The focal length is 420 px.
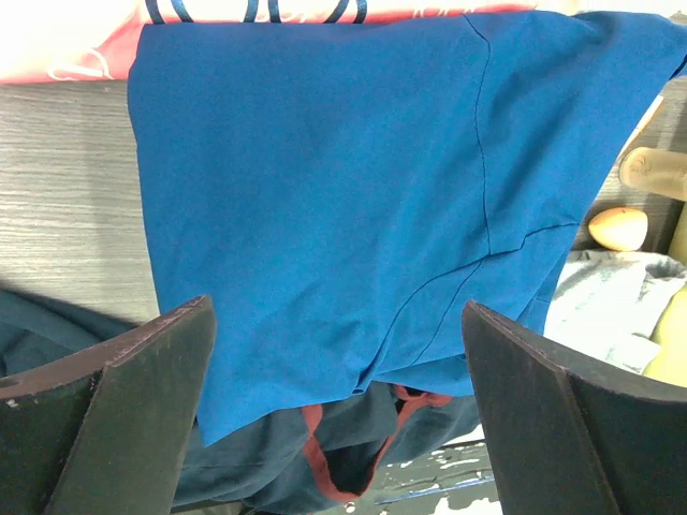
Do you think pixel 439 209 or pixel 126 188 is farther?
pixel 126 188

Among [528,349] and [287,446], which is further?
[287,446]

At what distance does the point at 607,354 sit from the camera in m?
0.413

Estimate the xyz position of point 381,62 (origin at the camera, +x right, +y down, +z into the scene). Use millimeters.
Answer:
(20, -106, 225)

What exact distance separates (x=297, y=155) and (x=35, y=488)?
0.177m

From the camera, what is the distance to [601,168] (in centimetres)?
28.1

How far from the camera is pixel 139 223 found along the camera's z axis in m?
0.291

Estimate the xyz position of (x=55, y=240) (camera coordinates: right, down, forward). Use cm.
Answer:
(-19.4, -1.2, 28.0)

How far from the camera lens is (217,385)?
0.709 ft

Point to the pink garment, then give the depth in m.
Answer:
(64, 54), 0.224 m

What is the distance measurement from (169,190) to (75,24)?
10.0 centimetres

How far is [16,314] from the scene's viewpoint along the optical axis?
27.7cm

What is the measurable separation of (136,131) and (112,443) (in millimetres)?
182

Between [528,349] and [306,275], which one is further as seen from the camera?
[306,275]

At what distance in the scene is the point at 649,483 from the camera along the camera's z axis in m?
0.062

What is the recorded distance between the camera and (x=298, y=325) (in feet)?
0.730

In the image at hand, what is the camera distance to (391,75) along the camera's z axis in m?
0.226

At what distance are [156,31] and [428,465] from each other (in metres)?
0.477
